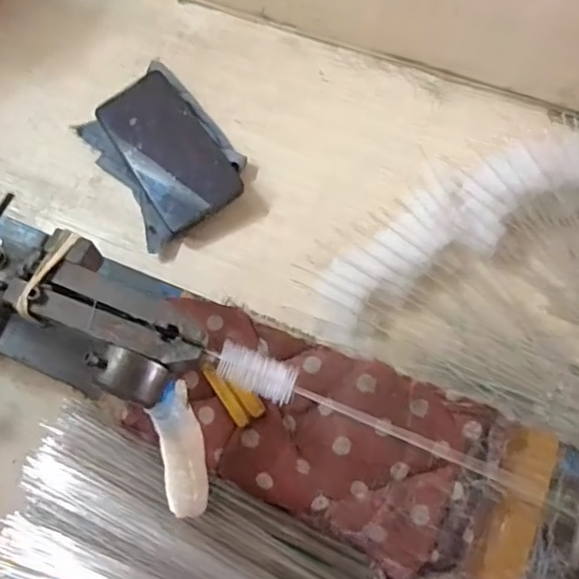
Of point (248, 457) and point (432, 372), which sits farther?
point (432, 372)

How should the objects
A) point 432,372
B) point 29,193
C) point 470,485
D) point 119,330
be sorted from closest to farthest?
point 119,330 → point 470,485 → point 432,372 → point 29,193

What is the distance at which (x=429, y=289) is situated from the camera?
49.3cm

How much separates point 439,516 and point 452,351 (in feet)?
0.485

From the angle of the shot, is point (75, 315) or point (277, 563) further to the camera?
point (277, 563)

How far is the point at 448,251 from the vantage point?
1.608ft

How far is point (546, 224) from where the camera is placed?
0.496 meters

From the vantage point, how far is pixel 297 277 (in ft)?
1.536

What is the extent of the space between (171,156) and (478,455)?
13.58 inches

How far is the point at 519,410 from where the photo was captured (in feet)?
1.509

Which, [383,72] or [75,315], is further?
[383,72]

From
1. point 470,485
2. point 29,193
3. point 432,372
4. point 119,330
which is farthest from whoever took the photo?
point 29,193

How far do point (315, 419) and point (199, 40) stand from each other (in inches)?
16.11

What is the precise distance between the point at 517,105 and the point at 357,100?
0.506 ft

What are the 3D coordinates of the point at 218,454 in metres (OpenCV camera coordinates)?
(-0.050, 0.111, 0.400)

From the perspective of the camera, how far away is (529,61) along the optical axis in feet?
1.735

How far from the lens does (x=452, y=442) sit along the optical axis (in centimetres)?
39.8

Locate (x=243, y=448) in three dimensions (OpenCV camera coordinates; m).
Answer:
(-0.032, 0.107, 0.401)

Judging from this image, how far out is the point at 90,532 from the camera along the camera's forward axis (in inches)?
16.25

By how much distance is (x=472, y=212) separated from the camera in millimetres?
489

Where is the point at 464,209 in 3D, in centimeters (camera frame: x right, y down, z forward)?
(14.7, -6.9, 49.1)

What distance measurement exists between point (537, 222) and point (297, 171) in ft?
0.699
